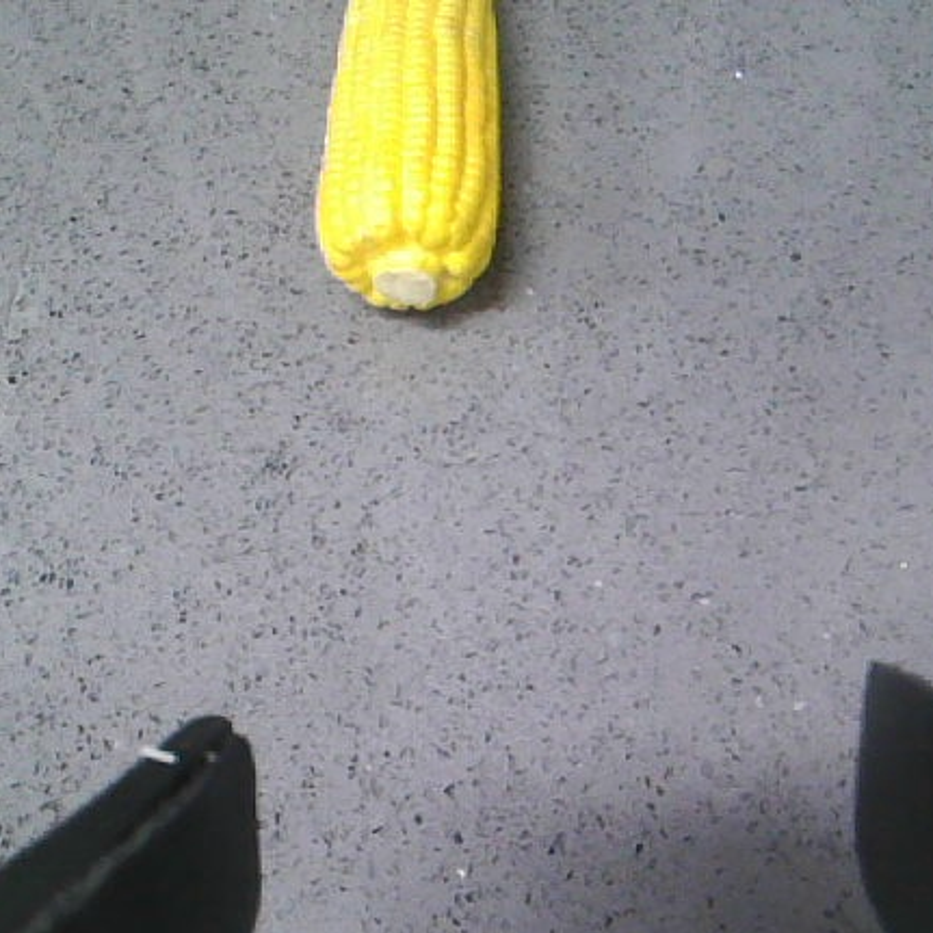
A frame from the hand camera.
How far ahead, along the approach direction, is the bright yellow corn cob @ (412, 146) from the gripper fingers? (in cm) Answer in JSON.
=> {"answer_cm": 21.2}
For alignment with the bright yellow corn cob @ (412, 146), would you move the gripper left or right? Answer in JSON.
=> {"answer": "left"}
